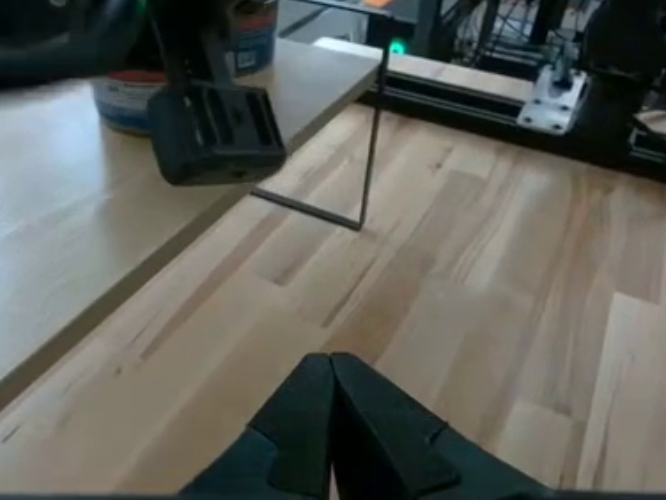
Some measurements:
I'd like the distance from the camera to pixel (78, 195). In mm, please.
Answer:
I'd say 261 mm.
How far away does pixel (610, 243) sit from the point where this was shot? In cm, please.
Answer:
52 cm from the camera.
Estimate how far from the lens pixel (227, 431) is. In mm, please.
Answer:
Approximately 339 mm.
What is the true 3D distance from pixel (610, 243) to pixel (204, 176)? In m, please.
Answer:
Just about 0.43 m.
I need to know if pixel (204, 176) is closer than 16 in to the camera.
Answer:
yes
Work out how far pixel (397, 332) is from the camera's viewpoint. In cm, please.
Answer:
Looks like 42 cm.
